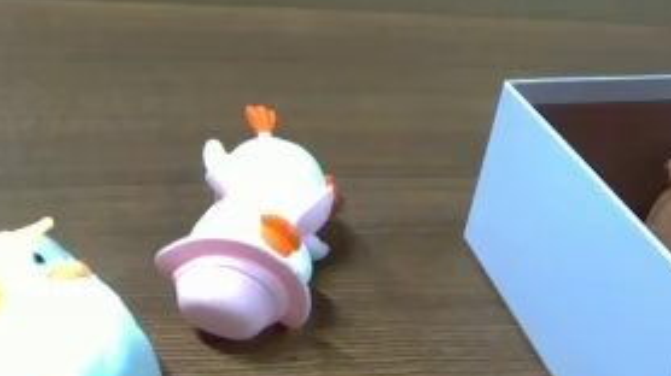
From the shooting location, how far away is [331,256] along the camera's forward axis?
0.380m

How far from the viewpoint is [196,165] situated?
0.429m

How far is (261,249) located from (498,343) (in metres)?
0.117

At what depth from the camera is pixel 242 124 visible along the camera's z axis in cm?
47.0

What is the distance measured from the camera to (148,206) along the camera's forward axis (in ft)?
1.293

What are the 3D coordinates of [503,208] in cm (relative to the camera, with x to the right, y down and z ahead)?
(7.6, 0.9, 36.2)

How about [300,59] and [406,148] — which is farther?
[300,59]

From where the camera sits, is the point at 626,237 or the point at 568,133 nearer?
the point at 626,237

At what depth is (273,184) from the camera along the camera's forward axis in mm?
345

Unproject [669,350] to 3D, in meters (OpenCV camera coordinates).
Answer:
(0.106, 0.051, 0.259)

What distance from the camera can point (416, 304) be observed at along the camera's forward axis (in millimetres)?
362

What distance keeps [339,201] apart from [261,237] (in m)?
0.106

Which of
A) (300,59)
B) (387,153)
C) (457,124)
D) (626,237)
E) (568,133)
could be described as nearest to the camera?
(626,237)

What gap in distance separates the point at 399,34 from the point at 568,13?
16.7 cm

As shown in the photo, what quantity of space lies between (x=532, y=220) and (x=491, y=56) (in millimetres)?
277

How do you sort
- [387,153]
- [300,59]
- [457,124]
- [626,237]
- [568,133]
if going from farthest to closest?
[300,59]
[457,124]
[387,153]
[568,133]
[626,237]

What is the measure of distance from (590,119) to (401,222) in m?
0.106

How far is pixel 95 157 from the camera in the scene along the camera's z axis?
42.4 centimetres

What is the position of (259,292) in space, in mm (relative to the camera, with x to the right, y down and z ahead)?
(-30, 40, 308)

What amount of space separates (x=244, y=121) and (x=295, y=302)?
0.586ft

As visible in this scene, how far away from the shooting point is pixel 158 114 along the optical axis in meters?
0.466

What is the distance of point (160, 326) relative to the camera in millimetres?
331

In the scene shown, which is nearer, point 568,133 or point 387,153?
point 568,133
